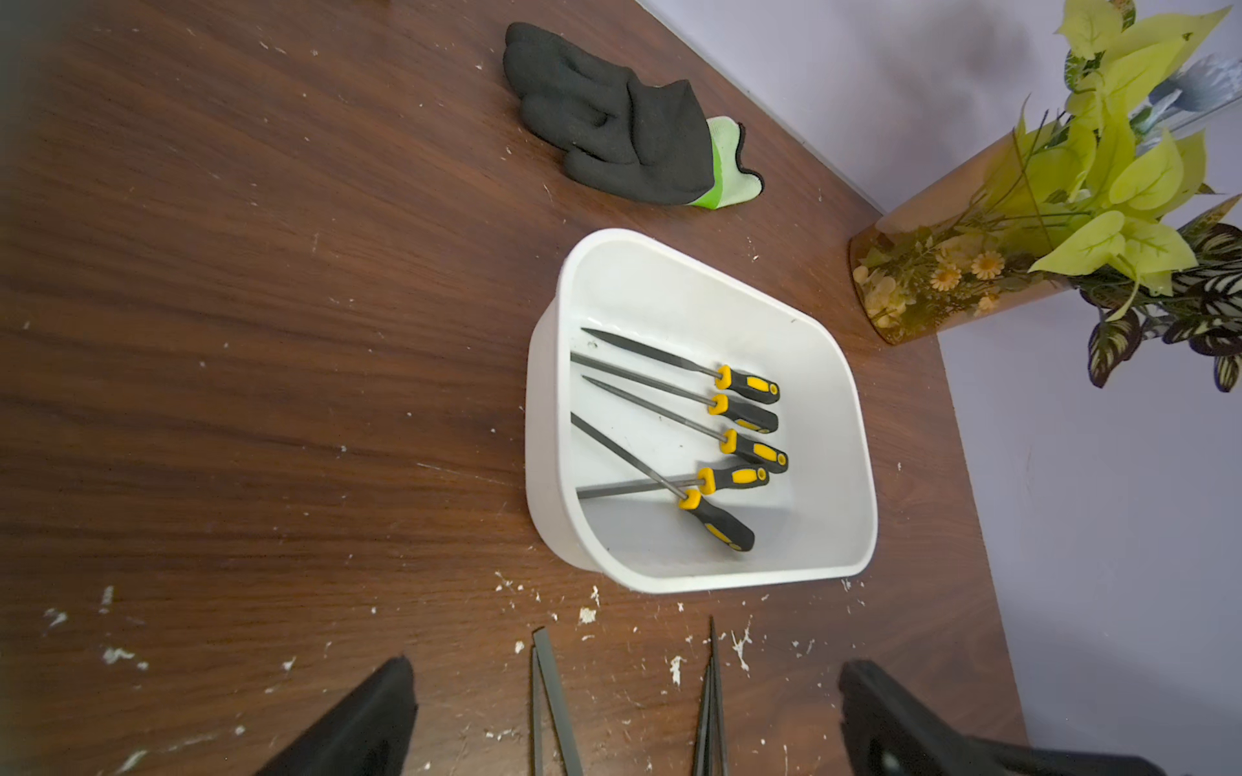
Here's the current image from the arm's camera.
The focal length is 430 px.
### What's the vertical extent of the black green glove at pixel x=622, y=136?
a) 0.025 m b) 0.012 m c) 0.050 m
a) 0.025 m

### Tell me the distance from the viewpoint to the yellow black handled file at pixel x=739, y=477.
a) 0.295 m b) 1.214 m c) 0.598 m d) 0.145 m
a) 0.295 m

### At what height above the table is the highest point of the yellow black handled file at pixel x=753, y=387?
0.020 m

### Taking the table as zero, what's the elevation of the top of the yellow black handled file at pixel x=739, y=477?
0.022 m

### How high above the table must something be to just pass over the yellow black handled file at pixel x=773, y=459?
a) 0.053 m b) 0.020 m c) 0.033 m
b) 0.020 m

